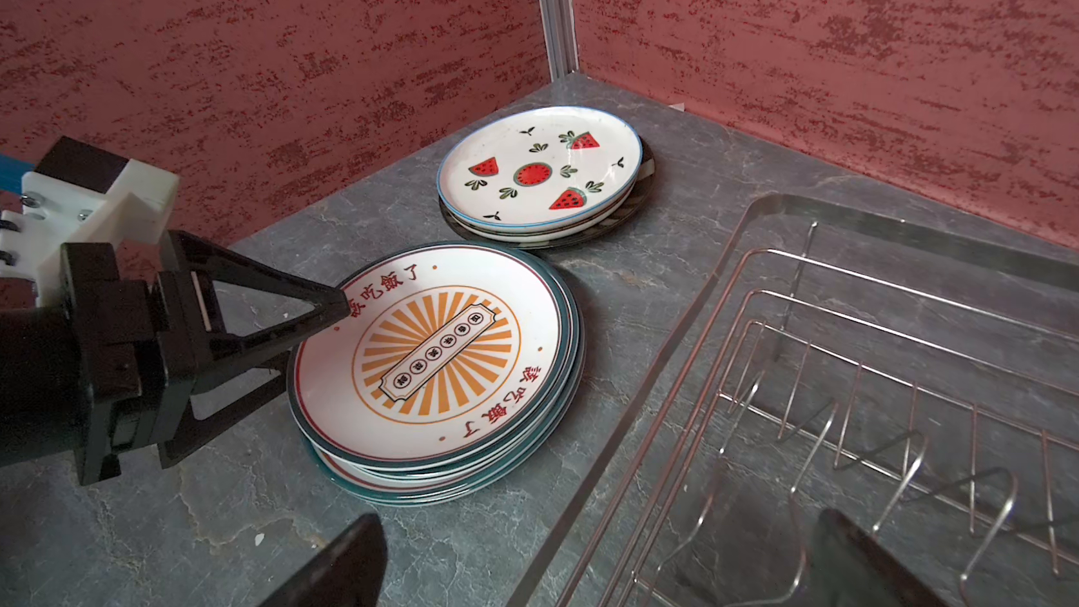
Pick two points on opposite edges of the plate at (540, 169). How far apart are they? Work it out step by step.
True size ≈ 20.5 cm
Edge pixels: (437, 186), (640, 154)
Apparent size = √((640 - 437)² + (186 - 154)²) = 206 px
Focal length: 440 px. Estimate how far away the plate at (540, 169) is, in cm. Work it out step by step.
Distance from the camera = focal length × true size / apparent size = 440 × 20.5 / 206 = 43.8 cm
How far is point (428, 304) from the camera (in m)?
0.333
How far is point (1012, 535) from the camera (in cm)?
22.6
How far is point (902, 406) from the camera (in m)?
0.278
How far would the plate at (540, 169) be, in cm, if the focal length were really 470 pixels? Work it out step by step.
Distance from the camera = focal length × true size / apparent size = 470 × 20.5 / 206 = 46.8 cm
